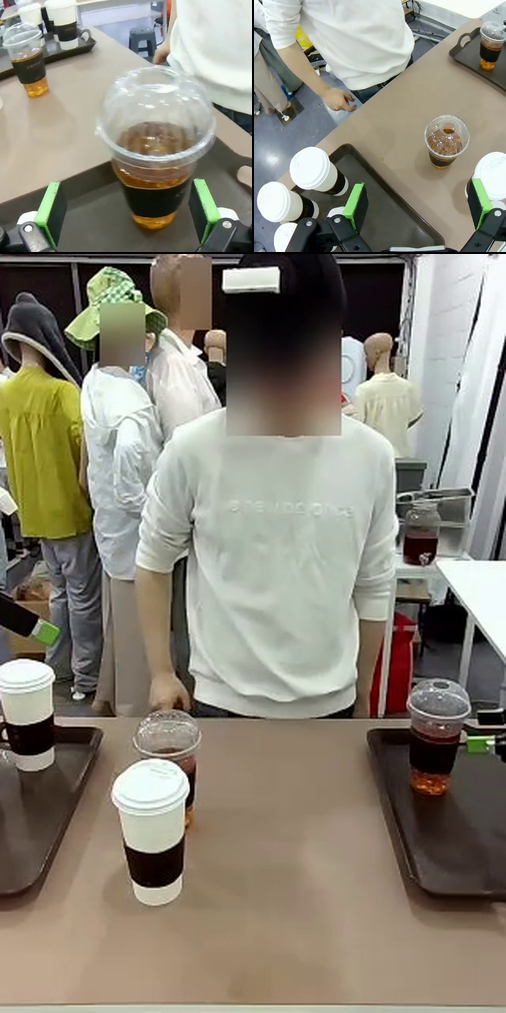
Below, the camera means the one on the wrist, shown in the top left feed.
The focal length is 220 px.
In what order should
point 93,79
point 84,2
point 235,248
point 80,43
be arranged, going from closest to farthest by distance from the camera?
point 235,248, point 93,79, point 80,43, point 84,2

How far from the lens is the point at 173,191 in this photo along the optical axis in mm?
177

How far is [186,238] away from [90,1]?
6.158 feet

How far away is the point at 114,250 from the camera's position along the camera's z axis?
9.20 inches

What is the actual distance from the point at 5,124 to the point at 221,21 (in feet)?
1.668

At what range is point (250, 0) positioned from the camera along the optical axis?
1.105ft

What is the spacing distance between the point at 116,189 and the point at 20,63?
33.6 centimetres

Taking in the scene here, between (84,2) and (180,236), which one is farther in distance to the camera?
(84,2)

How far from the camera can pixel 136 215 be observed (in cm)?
22.6

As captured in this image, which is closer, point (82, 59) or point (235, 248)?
point (235, 248)

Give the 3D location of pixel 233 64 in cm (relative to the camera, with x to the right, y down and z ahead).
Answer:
(23.5, -13.5, 43.9)

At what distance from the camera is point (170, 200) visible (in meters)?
0.190

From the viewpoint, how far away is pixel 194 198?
123mm

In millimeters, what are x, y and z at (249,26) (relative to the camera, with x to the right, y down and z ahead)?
(244, -198, 368)

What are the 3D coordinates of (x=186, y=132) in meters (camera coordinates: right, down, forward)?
(0.042, 0.004, 0.152)

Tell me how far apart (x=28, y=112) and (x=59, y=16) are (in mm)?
359

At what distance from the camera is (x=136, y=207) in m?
0.205

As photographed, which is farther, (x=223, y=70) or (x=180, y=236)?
(x=223, y=70)

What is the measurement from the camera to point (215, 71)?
471mm

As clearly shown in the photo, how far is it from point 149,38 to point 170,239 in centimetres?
240.7

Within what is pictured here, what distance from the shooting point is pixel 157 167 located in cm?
14.6

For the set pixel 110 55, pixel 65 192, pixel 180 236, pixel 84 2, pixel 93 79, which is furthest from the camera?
pixel 84 2
